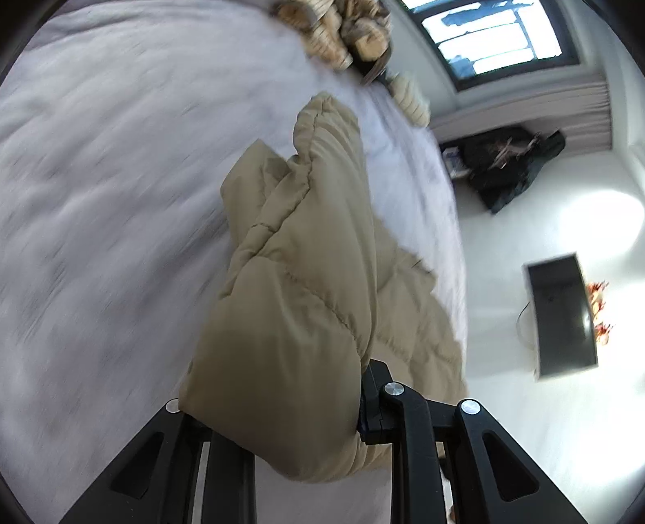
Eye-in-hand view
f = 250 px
Input: So how far away from us is point x=167, y=364 in this picture? Reply in plain English.
Output: The range from the camera to point x=167, y=364 is 0.142 m.
Input: the depth at point x=538, y=296? Reply in plain English.
Output: The z-distance from the camera to point x=538, y=296 is 1.112 m.
Input: Identify the one closer to the camera: point x=494, y=296 or point x=515, y=360. Reply in plain English.
Output: Comparing point x=494, y=296 with point x=515, y=360, the nearer to the camera is point x=515, y=360.
Input: Is point x=229, y=164 less than 0.5 m away from where the picture was taken?
Output: yes
Input: the camera and point x=479, y=366 less than 3 m apart?
Output: yes
